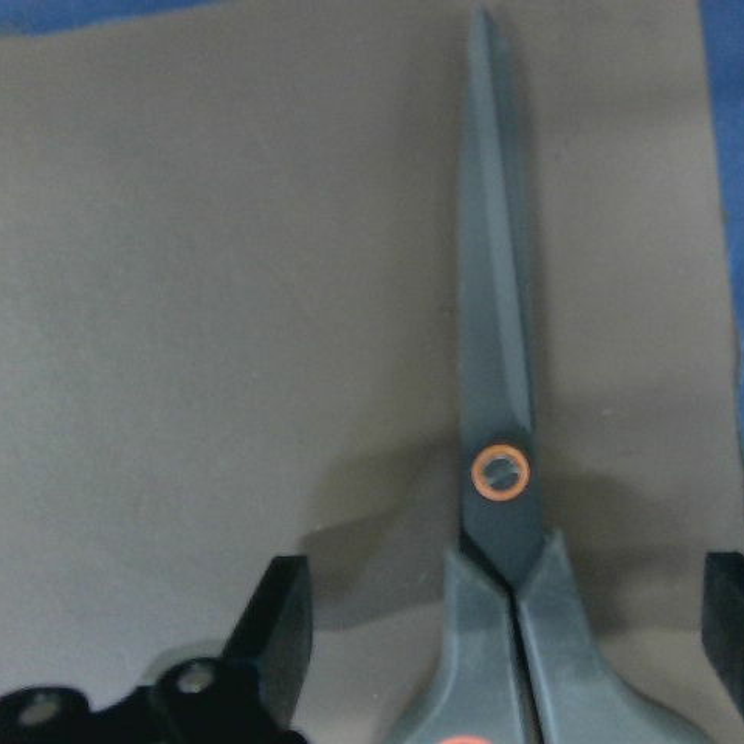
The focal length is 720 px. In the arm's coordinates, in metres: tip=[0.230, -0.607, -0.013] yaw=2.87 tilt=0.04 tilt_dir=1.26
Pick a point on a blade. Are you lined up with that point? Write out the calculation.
Blade: pixel (502, 530)
Where the gripper would land: (503, 631)
Offset right in the picture ≈ -0.001 m
Offset up in the picture ≈ 0.029 m
Picture right, in the arm's axes = (cos(yaw), sin(yaw)) = (cos(2.87), sin(2.87)) = (-0.963, 0.268)
Picture up, in the arm's axes = (-sin(yaw), cos(yaw)) = (-0.268, -0.963)
Move = offset right · picture right + offset up · picture up = -0.001 · (-0.963, 0.268) + 0.029 · (-0.268, -0.963) = (-0.007, -0.028) m
Goal = tip + move = (0.230, -0.607) + (-0.007, -0.028) = (0.223, -0.635) m
Distance to move = √((-0.007)² + (-0.028)²) = 0.029 m
Lined up (within 0.02 m)? 0.029 ≥ 0.02, so no
